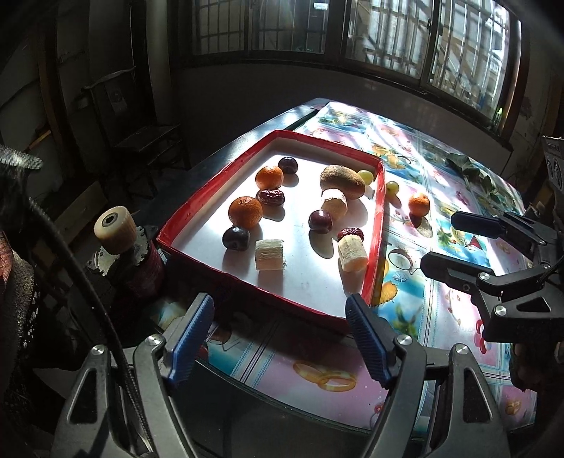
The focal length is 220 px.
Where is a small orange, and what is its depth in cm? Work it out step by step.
Position in the image: (245, 210)
Endpoints: (230, 205), (261, 217)
Apparent span = √((261 - 230)² + (217 - 205)²) = 33 px
True span ≈ 3.5 cm
Depth = focal length · true span / apparent span = 220 · 3.5 / 33 = 23.3 cm
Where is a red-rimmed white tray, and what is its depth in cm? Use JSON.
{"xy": [312, 282], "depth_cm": 20.2}
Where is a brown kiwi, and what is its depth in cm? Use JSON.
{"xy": [335, 177], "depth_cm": 25.9}
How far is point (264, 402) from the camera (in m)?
0.126
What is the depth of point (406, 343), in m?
0.068
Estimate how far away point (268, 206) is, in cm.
26.6
